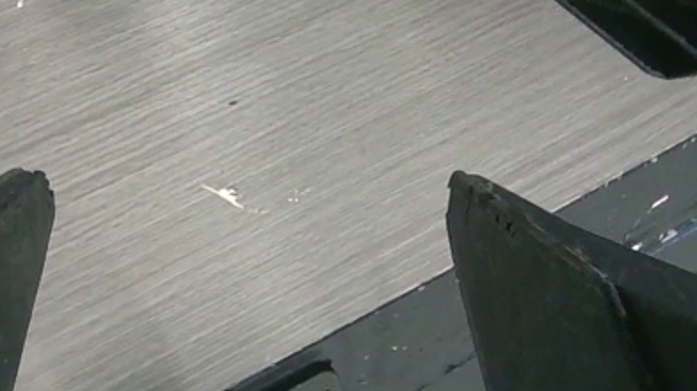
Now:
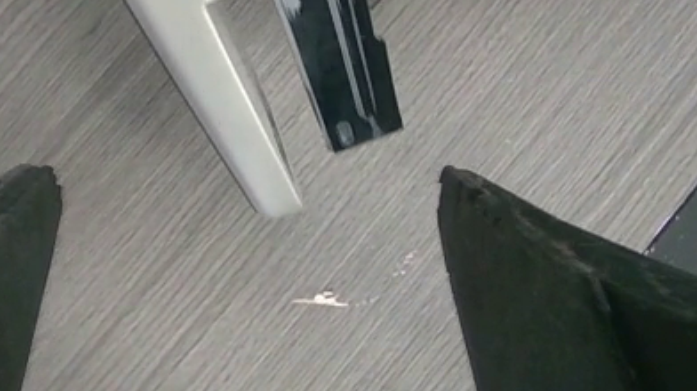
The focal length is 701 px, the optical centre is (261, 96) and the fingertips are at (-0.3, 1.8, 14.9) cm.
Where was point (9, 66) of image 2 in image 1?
out of view
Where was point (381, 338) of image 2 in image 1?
[253, 245]
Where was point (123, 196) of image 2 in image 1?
[109, 30]
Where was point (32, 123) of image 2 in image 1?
out of view
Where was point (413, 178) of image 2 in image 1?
[341, 130]
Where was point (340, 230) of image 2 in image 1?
[268, 144]
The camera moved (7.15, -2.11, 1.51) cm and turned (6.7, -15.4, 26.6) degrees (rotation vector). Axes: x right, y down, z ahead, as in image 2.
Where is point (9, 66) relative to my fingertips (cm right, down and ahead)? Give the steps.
Same point in image 1: out of view, so can't triangulate
Depth by eye ~ 27.8 cm
Right of the camera = (x - centre x) * depth / focal length = (9 - 261) * 27.8 / 701 = -10.0 cm
Down from the camera = (y - centre y) * depth / focal length = (66 - 96) * 27.8 / 701 = -1.2 cm
Offset = (right, down, depth) - fingertips = (-10.0, -1.2, 27.8) - (-0.3, 1.8, 14.9) = (-9.7, -3.0, 12.9) cm
Between the fingers? no
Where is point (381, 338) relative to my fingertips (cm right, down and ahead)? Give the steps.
Same point in image 1: (253, 245)
Lens distortion: small
Corrected for the turn = (253, 245) rotated by (-6.7, 15.4, -26.6) degrees = (536, 281)
Parallax in x = 536 - 381 = 155 px
Pixels from centre = 536 - 261 = 275 px
Depth = (focal length * move right - pixels from centre * move ahead) / parallax = (701 * 7.15 - 275 * 1.51) / 155 = (5012.15 - 415.25) / 155 = 4596.9 / 155 = 29.7 cm
Right of the camera = (x - centre x) * depth / focal length = (381 - 261) * 29.7 / 701 = 5.1 cm
Down from the camera = (y - centre y) * depth / focal length = (338 - 96) * 29.7 / 701 = 10.3 cm
Offset = (right, down, depth) - fingertips = (5.1, 10.3, 29.7) - (-0.3, 1.8, 14.9) = (5.4, 8.5, 14.8) cm
Between the fingers? no
